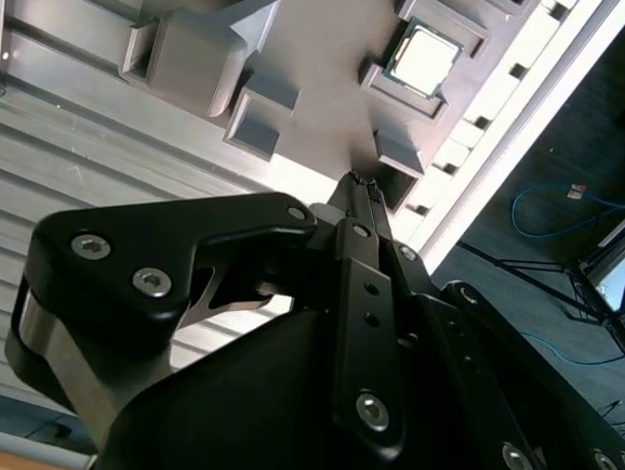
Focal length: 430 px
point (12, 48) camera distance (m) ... 0.290
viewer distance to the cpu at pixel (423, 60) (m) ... 0.260
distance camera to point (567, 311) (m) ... 1.480
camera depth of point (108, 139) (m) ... 0.322
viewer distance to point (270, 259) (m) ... 0.113
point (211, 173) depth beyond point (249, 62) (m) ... 0.053
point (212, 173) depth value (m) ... 0.333
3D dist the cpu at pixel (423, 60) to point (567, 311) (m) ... 1.524
